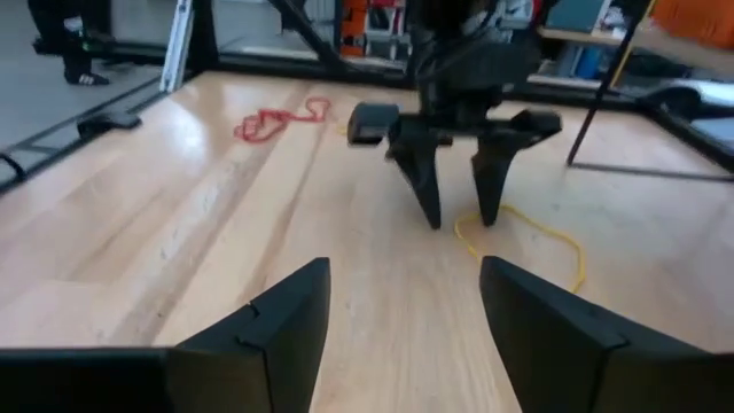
### 200 millimeters — is the spot at pixel (449, 258) closer than that to the camera?
[A] No [B] Yes
[A]

### Quick one: depth of the spot at pixel (365, 110)?
[A] 488 millimeters [B] 280 millimeters
[B]

### Let me know the depth of the spot at pixel (170, 235).
[A] 413 millimeters [B] 278 millimeters [C] 126 millimeters [D] 188 millimeters
[B]

### farther from camera: the spot at pixel (671, 262) than the spot at pixel (568, 117)?
[A] Yes [B] No
[B]

### Give me the depth of the spot at pixel (671, 217).
[A] 233 millimeters [B] 360 millimeters
[B]

